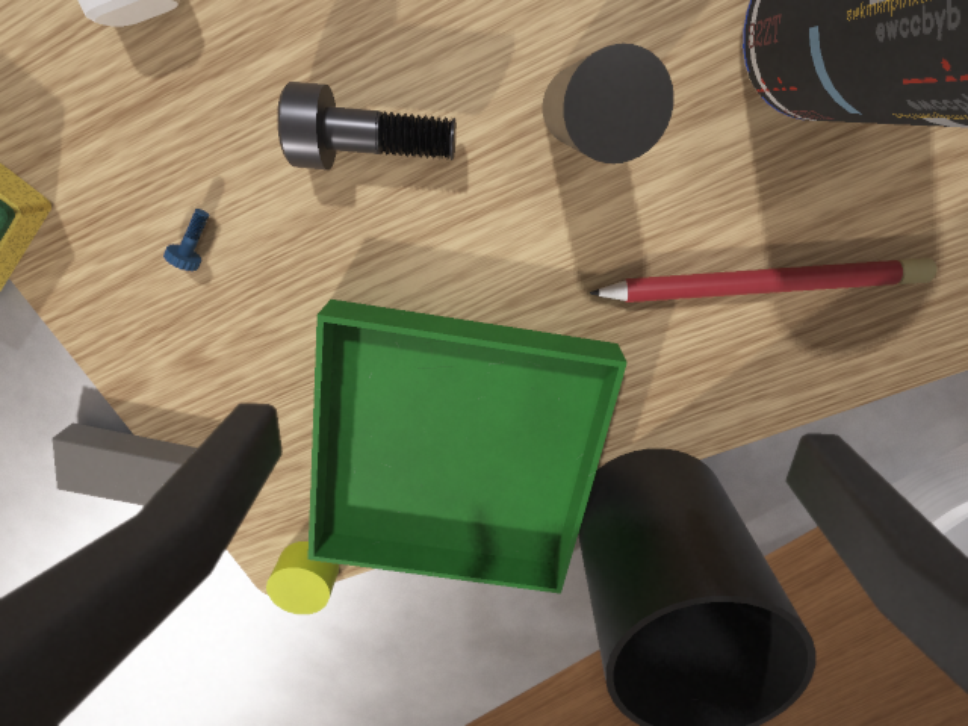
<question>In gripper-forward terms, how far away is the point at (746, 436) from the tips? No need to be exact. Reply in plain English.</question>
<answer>I'd say 161 millimeters.</answer>
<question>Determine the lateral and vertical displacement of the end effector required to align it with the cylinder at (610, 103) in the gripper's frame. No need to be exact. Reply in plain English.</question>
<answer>Move 23 millimeters to the right and 51 millimeters up.</answer>
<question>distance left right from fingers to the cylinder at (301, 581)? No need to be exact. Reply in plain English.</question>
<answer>Should be 110 millimeters to the left.</answer>
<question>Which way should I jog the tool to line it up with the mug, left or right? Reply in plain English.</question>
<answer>Looks like right.</answer>
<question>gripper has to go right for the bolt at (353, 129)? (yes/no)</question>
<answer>No</answer>
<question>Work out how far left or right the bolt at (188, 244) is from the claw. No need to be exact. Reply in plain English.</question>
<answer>Close to 139 millimeters to the left.</answer>
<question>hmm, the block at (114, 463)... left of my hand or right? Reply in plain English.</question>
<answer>It's left for the block at (114, 463).</answer>
